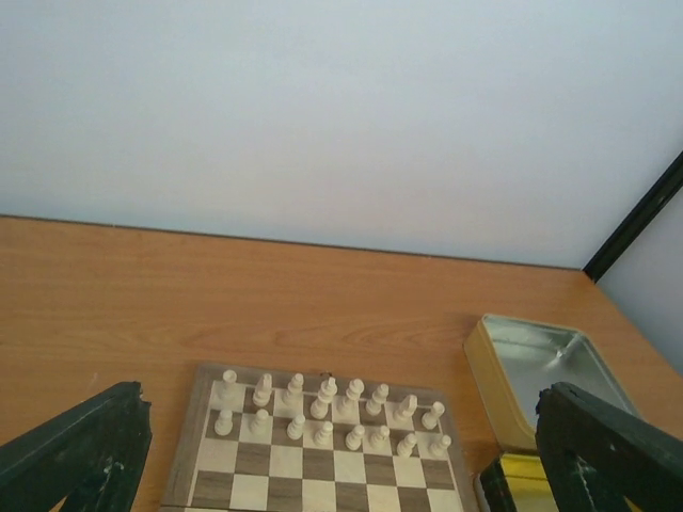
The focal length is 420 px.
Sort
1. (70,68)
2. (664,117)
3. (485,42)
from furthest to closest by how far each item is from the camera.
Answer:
(664,117)
(485,42)
(70,68)

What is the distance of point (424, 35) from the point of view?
546mm

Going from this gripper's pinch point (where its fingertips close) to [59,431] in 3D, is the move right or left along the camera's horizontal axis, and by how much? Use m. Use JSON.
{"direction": "left", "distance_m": 0.047}

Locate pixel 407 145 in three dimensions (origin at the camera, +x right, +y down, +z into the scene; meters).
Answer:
(0.108, -0.174, 0.651)

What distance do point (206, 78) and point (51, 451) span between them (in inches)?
21.50

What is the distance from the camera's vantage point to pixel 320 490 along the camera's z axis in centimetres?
37.3

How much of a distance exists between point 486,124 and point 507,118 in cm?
3.6

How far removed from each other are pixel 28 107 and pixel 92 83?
8.6cm

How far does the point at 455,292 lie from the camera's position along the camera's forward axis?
70.8 cm

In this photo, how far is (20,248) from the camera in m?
0.528

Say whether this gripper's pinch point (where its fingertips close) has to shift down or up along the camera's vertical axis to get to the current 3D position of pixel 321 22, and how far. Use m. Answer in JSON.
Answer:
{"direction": "up", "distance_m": 0.325}

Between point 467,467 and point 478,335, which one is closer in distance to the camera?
point 467,467

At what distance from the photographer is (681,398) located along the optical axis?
2.132 feet

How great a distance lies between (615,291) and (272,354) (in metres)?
0.787

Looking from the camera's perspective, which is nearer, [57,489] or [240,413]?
[57,489]

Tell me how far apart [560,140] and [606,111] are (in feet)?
0.264

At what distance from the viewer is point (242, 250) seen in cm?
64.3

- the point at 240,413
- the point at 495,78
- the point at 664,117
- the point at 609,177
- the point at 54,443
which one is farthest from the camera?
the point at 609,177

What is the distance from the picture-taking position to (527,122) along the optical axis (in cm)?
66.4

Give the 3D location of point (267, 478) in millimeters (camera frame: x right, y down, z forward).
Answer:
(-63, 196, 368)

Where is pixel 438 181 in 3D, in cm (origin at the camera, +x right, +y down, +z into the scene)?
(16.9, -12.8, 70.8)

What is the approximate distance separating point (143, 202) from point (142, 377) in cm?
29.5

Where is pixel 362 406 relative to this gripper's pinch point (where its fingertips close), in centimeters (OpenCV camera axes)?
(2.5, 12.9, 36.0)

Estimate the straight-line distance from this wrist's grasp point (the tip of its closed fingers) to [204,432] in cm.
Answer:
34.1

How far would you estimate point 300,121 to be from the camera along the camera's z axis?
1.938 ft

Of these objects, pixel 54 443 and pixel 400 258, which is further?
pixel 400 258

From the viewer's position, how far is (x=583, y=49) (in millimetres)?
602
